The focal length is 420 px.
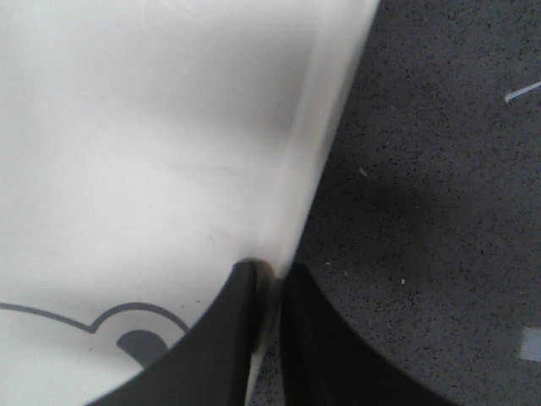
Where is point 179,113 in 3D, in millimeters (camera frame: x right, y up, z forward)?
(-31, 25, 142)

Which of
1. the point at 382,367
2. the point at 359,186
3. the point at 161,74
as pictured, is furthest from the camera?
the point at 359,186

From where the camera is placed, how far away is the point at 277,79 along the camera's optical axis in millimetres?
130

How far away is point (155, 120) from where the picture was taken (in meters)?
0.143

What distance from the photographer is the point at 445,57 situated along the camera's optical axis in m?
0.276

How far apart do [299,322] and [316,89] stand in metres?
0.073

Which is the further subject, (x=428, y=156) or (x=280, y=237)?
(x=428, y=156)

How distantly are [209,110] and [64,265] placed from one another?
6.9cm

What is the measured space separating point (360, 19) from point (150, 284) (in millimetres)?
108

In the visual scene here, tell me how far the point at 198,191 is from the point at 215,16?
0.055m

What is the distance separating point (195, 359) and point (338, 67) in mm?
95

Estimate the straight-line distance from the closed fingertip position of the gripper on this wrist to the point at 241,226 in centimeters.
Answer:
2.7

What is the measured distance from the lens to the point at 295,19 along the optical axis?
12.1cm

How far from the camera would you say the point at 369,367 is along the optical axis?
2.75 inches

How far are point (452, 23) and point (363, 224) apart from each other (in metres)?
0.143

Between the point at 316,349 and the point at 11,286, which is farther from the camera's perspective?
the point at 11,286

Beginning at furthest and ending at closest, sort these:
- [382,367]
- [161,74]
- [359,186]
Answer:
[359,186], [161,74], [382,367]

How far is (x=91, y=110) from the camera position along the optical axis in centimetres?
14.0

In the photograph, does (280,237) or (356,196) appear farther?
(356,196)

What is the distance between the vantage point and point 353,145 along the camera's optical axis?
0.274 m

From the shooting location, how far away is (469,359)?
0.935ft

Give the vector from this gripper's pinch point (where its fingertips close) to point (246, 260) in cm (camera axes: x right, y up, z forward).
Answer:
(-0.8, 0.6, 1.7)

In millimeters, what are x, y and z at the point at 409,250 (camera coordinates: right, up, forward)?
(92, -43, 282)

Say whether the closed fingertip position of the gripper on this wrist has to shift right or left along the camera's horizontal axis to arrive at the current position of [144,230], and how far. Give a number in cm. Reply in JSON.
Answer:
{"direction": "left", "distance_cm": 4.2}

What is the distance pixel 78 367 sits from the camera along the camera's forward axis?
139 millimetres

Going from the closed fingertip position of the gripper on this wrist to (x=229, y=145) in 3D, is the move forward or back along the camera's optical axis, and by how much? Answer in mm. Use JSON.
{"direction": "forward", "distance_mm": 19}

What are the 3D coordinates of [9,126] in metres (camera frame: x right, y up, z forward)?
(-0.085, 0.020, 0.136)
